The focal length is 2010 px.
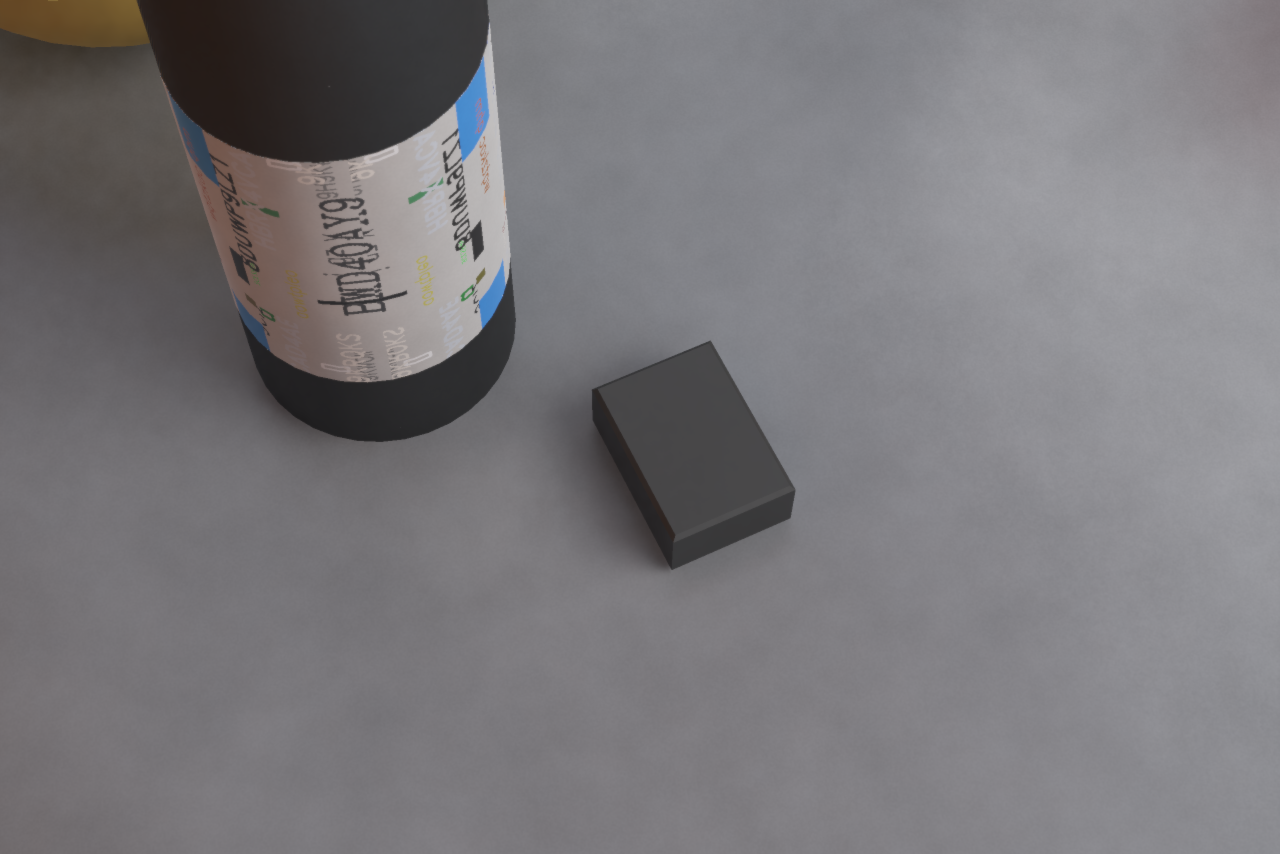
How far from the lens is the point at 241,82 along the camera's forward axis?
484mm

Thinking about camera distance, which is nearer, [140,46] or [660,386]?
[660,386]

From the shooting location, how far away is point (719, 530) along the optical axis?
0.62 metres

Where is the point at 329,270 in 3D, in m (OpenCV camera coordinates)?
(-0.086, -0.043, 0.556)

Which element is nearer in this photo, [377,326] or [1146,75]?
[377,326]

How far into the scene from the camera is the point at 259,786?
1.949 feet

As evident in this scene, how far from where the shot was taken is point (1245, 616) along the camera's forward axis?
24.49 inches

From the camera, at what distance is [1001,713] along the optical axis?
607 millimetres

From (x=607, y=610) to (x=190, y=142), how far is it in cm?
19.3

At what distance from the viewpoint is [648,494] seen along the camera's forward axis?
61.5 cm

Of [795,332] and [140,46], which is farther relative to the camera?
[140,46]

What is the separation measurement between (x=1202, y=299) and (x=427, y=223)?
0.910 ft

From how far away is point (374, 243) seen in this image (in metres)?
0.55

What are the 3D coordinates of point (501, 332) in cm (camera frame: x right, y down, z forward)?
(-4.4, -3.0, 64.1)

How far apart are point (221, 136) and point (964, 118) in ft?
0.98

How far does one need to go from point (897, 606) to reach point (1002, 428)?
0.239 feet

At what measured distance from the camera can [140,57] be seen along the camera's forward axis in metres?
0.72

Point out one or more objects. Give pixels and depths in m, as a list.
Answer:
- block (692, 454): 0.620 m
